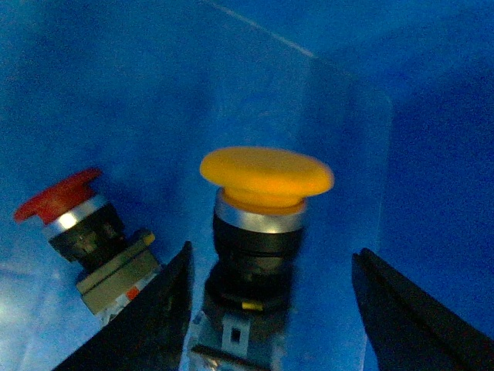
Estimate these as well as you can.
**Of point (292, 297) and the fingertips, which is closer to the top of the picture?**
the fingertips

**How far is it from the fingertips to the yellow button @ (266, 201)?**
2.1 cm

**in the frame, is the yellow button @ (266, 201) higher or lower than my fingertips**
higher

